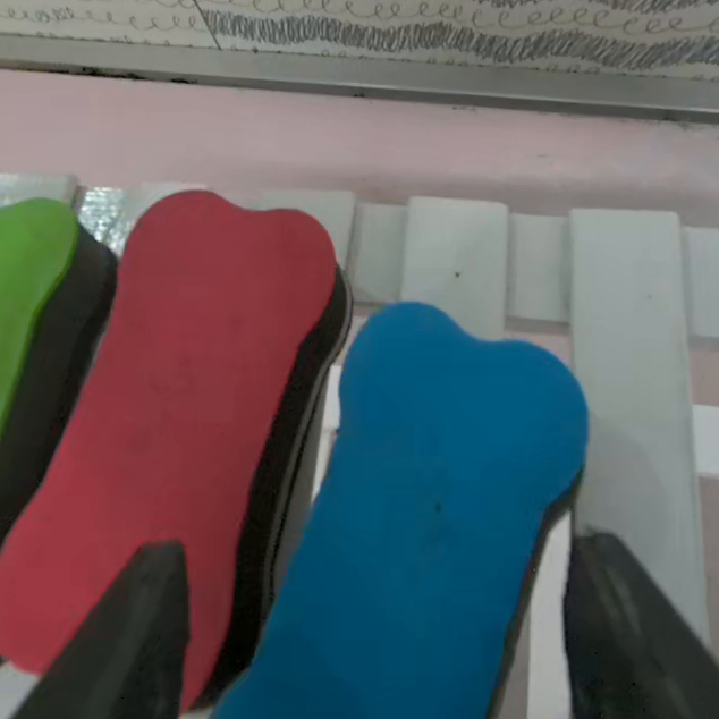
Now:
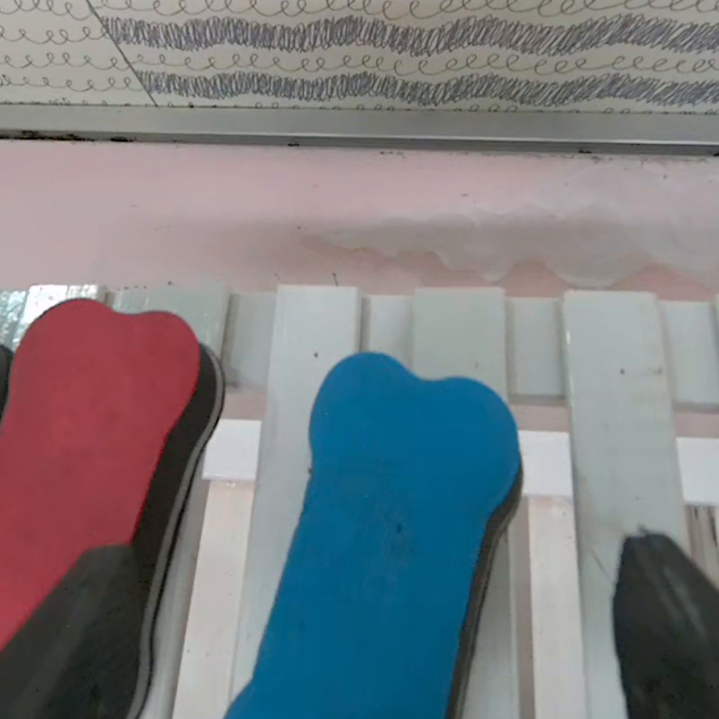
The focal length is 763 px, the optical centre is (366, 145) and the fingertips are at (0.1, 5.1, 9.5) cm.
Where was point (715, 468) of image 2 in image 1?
out of view
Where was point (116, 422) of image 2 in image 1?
[240, 328]
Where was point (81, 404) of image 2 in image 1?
[199, 305]
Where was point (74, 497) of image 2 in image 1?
[193, 407]
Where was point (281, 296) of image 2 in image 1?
[415, 210]
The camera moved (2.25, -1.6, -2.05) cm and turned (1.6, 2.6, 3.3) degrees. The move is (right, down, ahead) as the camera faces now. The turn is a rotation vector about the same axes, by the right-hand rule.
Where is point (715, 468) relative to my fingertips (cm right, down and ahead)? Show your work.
Match in image 1: out of view, so can't triangulate
Depth ≈ 14.9 cm
Right of the camera ≈ 6.8 cm
Down from the camera ≈ 5.9 cm
Offset = (right, down, depth) − fingertips = (6.8, 5.9, 14.9) − (0.1, 5.1, 9.5) = (6.7, 0.8, 5.4) cm
Between the fingers? no
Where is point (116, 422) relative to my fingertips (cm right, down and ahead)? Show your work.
Match in image 1: (240, 328)
Lens distortion: small
Corrected for the turn = (240, 328) rotated by (-1.6, -2.6, -3.3) degrees = (215, 360)
Disparity in x = 215 − 116 = 99 px
Pixels from centre = 215 − 366 = -151 px
Depth = (focal length × move right − pixels from centre × move ahead) / disparity = (763 × 2.25 − (-151) × (-2.05)) / 99 = (1716.75 − 309.55) / 99 = 1407.2 / 99 = 14.2 cm
Right of the camera ≈ -4.7 cm
Down from the camera ≈ 4.8 cm
Offset = (right, down, depth) − fingertips = (-4.7, 4.8, 14.2) − (0.1, 5.1, 9.5) = (-4.8, -0.3, 4.7) cm
Between the fingers? no
